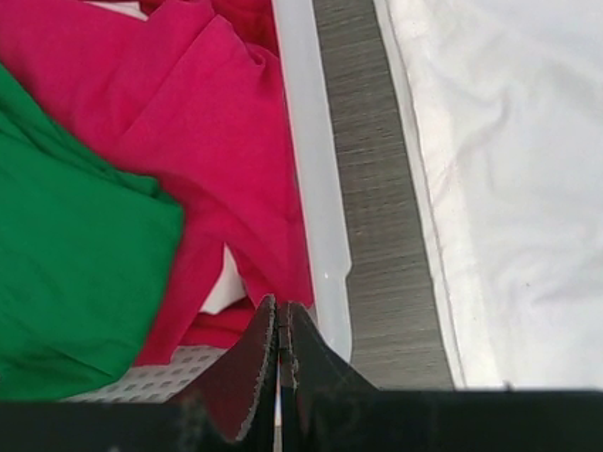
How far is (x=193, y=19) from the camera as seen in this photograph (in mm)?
261

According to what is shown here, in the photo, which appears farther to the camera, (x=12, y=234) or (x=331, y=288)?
(x=12, y=234)

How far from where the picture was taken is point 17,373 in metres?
0.31

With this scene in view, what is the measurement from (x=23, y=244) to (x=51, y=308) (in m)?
0.04

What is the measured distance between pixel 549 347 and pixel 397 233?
0.10 meters

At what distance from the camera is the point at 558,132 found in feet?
1.01

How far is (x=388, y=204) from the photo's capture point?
1.097 feet

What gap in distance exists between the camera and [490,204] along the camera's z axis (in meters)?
0.32

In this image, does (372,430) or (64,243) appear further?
(64,243)

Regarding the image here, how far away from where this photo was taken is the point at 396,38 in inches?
13.17

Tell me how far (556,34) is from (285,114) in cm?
16.8

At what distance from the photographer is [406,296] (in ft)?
1.08

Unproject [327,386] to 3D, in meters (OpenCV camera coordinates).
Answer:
(0.004, 0.025, 0.087)

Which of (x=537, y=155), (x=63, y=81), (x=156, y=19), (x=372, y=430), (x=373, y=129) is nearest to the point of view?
(x=372, y=430)

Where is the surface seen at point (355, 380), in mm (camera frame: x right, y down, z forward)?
(9, 25, 90)

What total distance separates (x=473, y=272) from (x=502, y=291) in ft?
0.06

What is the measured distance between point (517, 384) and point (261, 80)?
0.22m

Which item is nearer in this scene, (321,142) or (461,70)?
(321,142)

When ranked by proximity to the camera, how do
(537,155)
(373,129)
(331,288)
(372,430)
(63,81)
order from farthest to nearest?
(373,129)
(537,155)
(63,81)
(331,288)
(372,430)

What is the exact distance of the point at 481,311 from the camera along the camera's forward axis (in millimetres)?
316

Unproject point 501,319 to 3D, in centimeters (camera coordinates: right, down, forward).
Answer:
(11.3, 5.3, 31.4)

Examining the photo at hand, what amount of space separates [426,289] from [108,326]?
0.586 ft

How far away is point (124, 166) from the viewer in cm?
27.2
